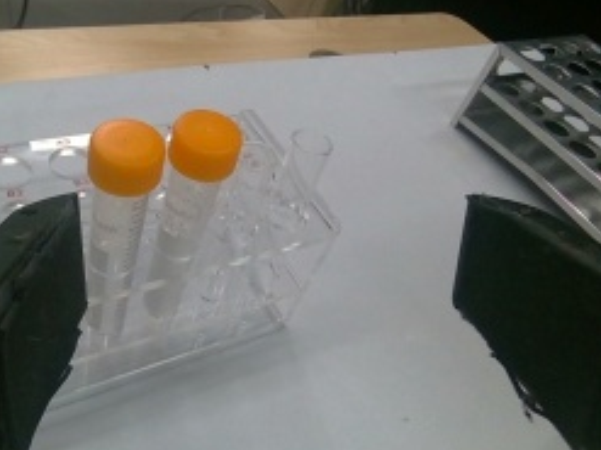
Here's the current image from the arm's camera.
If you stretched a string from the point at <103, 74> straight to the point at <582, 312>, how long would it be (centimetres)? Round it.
about 39 centimetres

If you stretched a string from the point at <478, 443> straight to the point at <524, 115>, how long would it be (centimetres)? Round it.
about 24 centimetres

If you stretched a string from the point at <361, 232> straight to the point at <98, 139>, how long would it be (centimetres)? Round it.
about 22 centimetres

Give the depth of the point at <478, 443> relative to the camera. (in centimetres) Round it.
about 25 centimetres

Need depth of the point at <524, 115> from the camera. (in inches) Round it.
about 16 inches

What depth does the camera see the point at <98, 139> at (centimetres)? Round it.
about 13 centimetres

